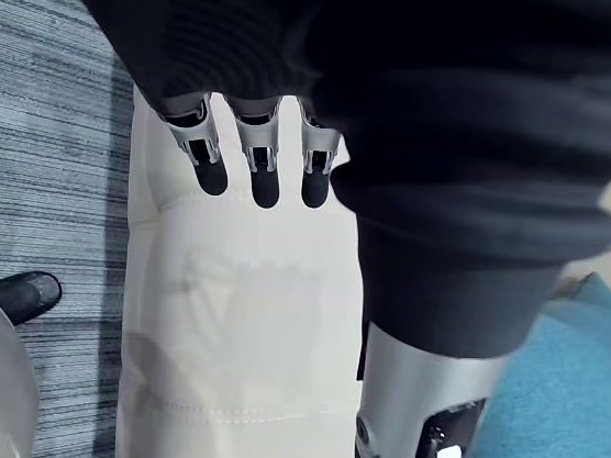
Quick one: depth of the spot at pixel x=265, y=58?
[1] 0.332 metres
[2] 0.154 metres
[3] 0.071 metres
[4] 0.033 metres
[3] 0.071 metres
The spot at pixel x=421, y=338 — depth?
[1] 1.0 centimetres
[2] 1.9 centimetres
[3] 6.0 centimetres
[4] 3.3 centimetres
[3] 6.0 centimetres
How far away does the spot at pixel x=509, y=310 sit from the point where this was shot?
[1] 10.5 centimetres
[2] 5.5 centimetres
[2] 5.5 centimetres
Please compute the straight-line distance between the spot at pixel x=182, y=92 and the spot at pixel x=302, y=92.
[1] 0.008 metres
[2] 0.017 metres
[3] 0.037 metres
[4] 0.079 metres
[3] 0.037 metres
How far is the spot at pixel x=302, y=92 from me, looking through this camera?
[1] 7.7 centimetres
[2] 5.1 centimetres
[1] 7.7 centimetres
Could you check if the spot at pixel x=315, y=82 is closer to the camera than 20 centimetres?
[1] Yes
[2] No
[1] Yes
